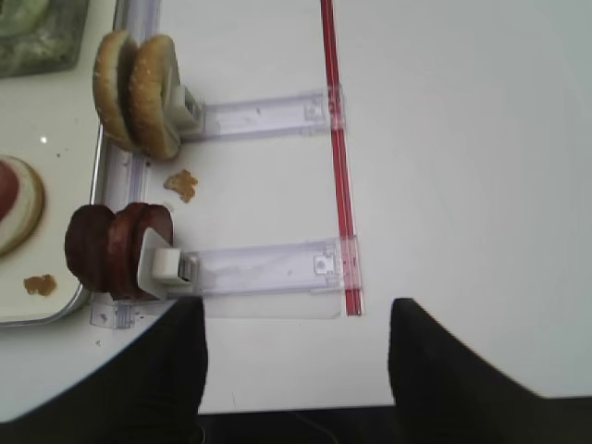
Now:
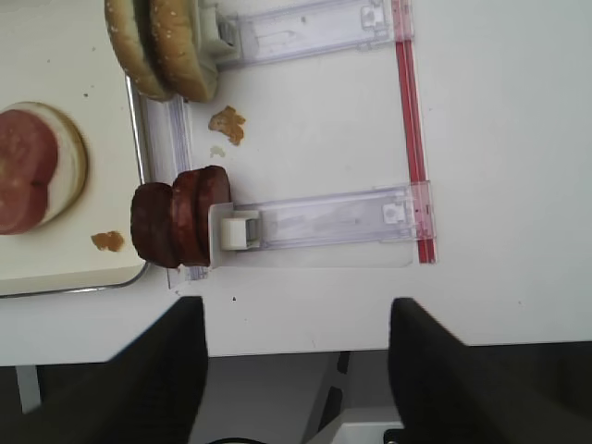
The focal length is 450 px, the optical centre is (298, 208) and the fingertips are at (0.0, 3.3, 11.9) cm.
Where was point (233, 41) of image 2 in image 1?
[198, 118]
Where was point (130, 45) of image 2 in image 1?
[108, 87]
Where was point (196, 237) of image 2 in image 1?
[128, 255]
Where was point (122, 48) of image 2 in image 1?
[100, 89]
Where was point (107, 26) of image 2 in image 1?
[92, 74]
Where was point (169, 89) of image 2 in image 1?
[134, 140]
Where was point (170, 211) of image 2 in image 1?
[109, 231]
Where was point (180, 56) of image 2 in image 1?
[148, 104]
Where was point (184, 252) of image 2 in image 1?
[113, 269]
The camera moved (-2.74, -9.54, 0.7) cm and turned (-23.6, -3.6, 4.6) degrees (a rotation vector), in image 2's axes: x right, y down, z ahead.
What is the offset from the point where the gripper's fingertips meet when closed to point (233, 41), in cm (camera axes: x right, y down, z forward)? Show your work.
Same point in image 1: (198, 118)
Lens distortion: small
Without the rotation = (198, 118) rotated by (23.6, 3.6, -4.6) degrees = (195, -93)
Disparity in y = -93 − 41 = -134 px
Pixels from centre = -93 − 208 = -301 px
Depth = (focal length × move down − pixels from centre × move ahead) ÷ disparity = (450 × (-9.54) − (-301) × 0.7) ÷ (-134) = (-4293 − (-210.7)) ÷ (-134) = -4082.3 ÷ (-134) = 30.5 cm
Right of the camera = (x − centre x) × depth ÷ focal length = (233 − 298) × 30.5 ÷ 450 = -4.4 cm
Down from the camera = (y − centre y) × depth ÷ focal length = (41 − 208) × 30.5 ÷ 450 = -11.3 cm
Offset = (right, down, depth) − fingertips = (-4.4, -11.3, 30.5) − (0.0, 3.3, 11.9) = (-4.4, -14.6, 18.6) cm
Between the fingers? no
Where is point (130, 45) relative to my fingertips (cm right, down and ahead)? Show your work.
Same point in image 1: (108, 87)
Lens distortion: small
Without the rotation = (108, 87) rotated by (23.6, 3.6, -4.6) degrees = (84, -124)
Disparity in y = -124 − 45 = -169 px
Pixels from centre = -124 − 208 = -332 px
Depth = (focal length × move down − pixels from centre × move ahead) ÷ disparity = (450 × (-9.54) − (-332) × 0.7) ÷ (-169) = (-4293 − (-232.4)) ÷ (-169) = -4060.6 ÷ (-169) = 24.0 cm
Right of the camera ≈ -8.8 cm
Down from the camera ≈ -8.6 cm
Offset = (right, down, depth) − fingertips = (-8.8, -8.6, 24.0) − (0.0, 3.3, 11.9) = (-8.8, -11.9, 12.1) cm
Between the fingers? no
